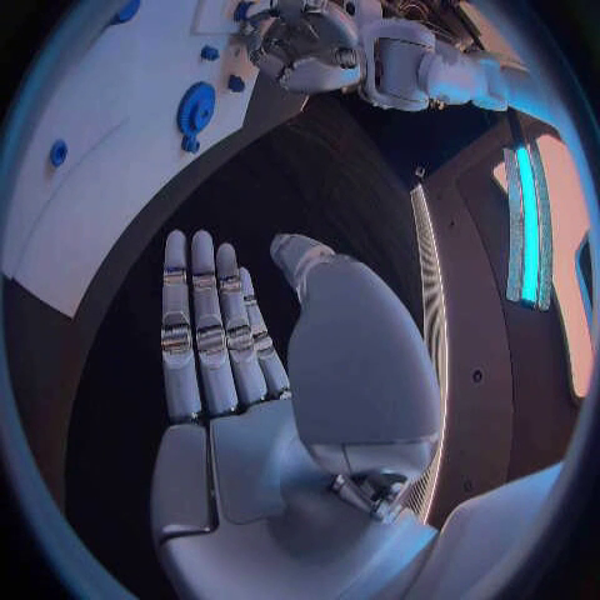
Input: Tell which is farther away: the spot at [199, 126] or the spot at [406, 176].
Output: spot at [406, 176]
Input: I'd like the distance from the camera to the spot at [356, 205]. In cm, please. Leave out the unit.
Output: 111.9
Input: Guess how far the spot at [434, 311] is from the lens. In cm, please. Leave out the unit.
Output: 116.2
